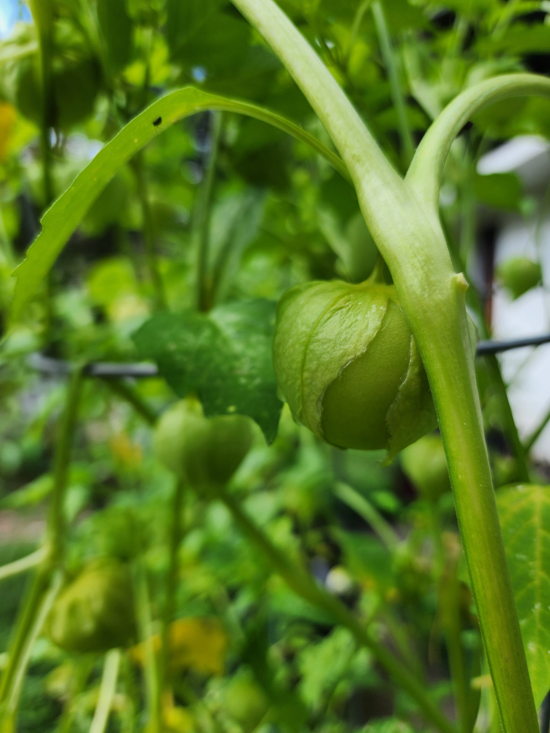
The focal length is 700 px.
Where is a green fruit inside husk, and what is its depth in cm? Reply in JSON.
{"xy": [351, 366], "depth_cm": 15.5}
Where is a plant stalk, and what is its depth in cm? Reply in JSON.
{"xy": [171, 579], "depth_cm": 27.8}
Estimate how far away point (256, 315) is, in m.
0.220
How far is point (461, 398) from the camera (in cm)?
12.9
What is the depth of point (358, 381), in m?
0.155
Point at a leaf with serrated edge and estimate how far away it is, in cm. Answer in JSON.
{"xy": [219, 358], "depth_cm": 21.1}
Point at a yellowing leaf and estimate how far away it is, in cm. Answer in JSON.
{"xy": [193, 646], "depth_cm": 34.2}
